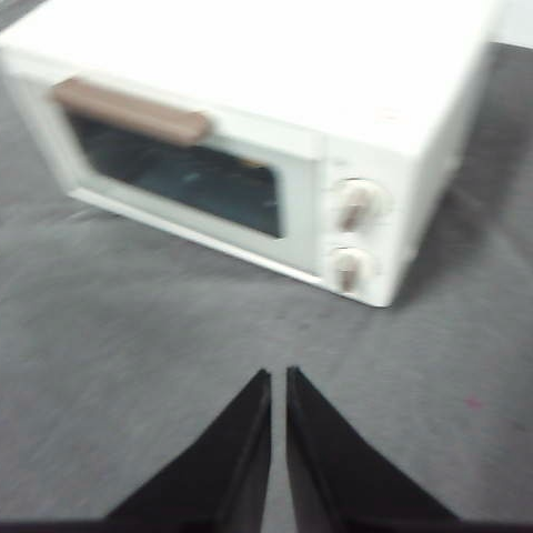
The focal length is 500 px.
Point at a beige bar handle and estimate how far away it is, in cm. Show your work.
Location: (177, 127)
Edges: (126, 126), (134, 97)
Size in the image = sqrt((134 - 126)^2 + (126 - 97)^2) = 30 px
Physical size: about 2.3 cm
Distance = focal length * physical size / size in the image = 500 * 2.3 / 30 = 38.3 cm
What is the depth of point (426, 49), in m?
0.35
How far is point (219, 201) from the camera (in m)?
0.45
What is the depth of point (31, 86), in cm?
44.9
